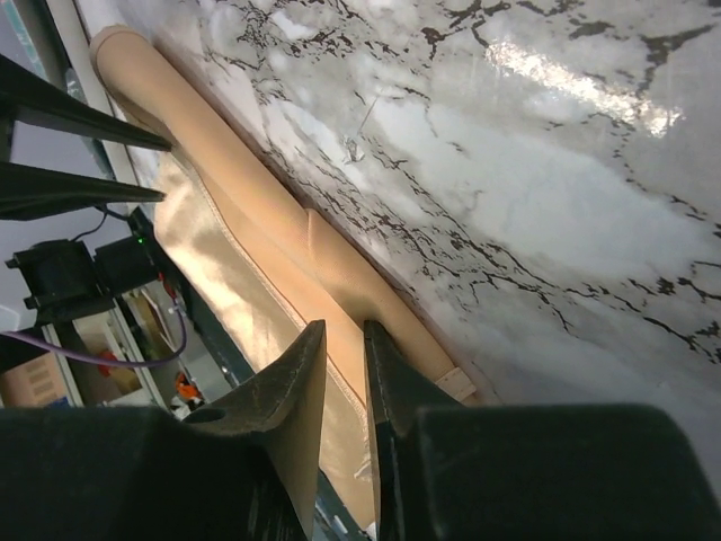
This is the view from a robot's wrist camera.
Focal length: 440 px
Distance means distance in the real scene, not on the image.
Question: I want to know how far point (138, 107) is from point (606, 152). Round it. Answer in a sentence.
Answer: It's about 22 cm.

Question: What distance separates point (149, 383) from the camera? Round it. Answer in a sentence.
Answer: It's about 225 cm away.

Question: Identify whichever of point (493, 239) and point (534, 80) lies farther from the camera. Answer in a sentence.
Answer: The more distant is point (493, 239).

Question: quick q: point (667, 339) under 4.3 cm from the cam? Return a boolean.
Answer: False

